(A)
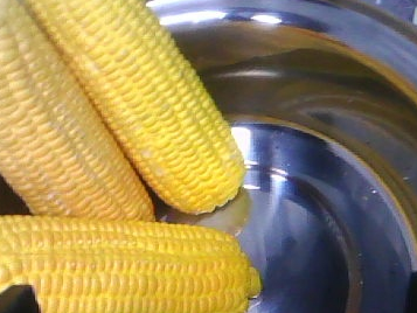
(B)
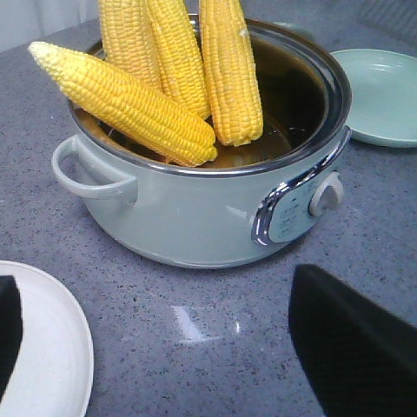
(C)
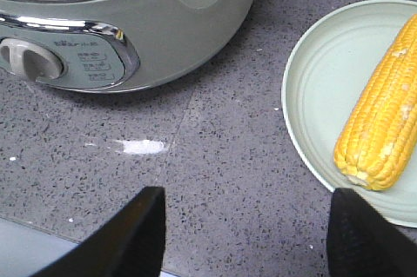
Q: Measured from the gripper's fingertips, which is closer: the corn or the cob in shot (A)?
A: cob
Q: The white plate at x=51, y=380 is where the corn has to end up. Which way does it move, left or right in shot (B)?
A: left
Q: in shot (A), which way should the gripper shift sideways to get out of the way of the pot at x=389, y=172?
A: left
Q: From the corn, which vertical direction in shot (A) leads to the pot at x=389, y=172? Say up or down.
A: down
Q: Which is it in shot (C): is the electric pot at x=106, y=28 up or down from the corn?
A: up
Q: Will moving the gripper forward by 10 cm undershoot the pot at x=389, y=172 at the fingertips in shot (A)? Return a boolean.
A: True
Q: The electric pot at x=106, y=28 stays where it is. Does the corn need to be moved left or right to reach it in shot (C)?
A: left
